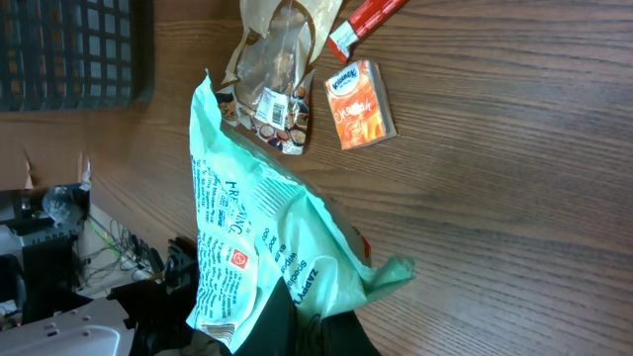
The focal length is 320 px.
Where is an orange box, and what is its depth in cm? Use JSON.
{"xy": [361, 104], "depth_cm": 30.7}
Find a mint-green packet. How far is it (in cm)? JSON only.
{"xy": [242, 232], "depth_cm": 10.2}
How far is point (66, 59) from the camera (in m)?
0.446
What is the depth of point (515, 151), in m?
0.257
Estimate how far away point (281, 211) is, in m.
0.088
